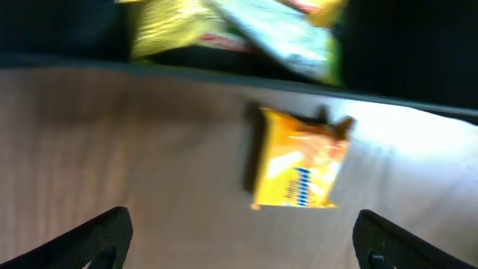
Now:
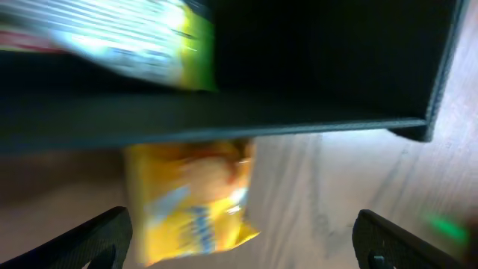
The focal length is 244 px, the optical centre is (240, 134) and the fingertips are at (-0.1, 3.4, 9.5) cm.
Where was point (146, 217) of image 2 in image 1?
[268, 168]
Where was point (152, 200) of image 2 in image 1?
[275, 157]
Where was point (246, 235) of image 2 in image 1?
[329, 203]
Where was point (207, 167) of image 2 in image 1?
[317, 141]
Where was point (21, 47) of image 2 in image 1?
[225, 47]
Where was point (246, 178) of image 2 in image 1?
[343, 155]
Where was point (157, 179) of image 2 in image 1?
[282, 142]
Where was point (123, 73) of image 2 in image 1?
[292, 69]
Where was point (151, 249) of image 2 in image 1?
[264, 194]
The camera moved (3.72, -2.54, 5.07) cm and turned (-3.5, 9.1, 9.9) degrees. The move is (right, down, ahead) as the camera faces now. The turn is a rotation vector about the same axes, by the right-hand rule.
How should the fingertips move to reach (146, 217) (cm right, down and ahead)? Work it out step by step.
In image 1: (268, 168)
Lens distortion: small
Without the rotation = (268, 168) rotated by (3.5, -9.1, -9.9) degrees = (233, 151)
Parallax in x = 233 − 146 = 87 px
Pixels from centre = 233 − 240 = -7 px
Depth = (focal length × move right − pixels from centre × move ahead) ÷ parallax = (244 × 3.72 − (-7) × 5.07) ÷ 87 = (907.68 − (-35.49)) ÷ 87 = 943.17 ÷ 87 = 10.8 cm
Right of the camera = (x − centre x) × depth ÷ focal length = (146 − 240) × 10.8 ÷ 244 = -4.2 cm
Down from the camera = (y − centre y) × depth ÷ focal length = (217 − 134) × 10.8 ÷ 244 = 3.7 cm
Offset = (right, down, depth) − fingertips = (-4.2, 3.7, 10.8) − (-0.1, 3.4, 9.5) = (-4.1, 0.3, 1.3) cm
Between the fingers? maybe
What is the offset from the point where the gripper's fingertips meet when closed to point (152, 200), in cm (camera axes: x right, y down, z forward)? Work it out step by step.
In image 1: (275, 157)
Lens distortion: small
Without the rotation = (275, 157) rotated by (3.5, -9.1, -9.9) degrees = (238, 139)
Parallax in x = 238 − 152 = 86 px
Pixels from centre = 238 − 240 = -2 px
Depth = (focal length × move right − pixels from centre × move ahead) ÷ parallax = (244 × 3.72 − (-2) × 5.07) ÷ 86 = (907.68 − (-10.14)) ÷ 86 = 917.82 ÷ 86 = 10.7 cm
Right of the camera = (x − centre x) × depth ÷ focal length = (152 − 240) × 10.7 ÷ 244 = -3.9 cm
Down from the camera = (y − centre y) × depth ÷ focal length = (200 − 134) × 10.7 ÷ 244 = 2.9 cm
Offset = (right, down, depth) − fingertips = (-3.9, 2.9, 10.7) − (-0.1, 3.4, 9.5) = (-3.8, -0.5, 1.2) cm
Between the fingers? maybe
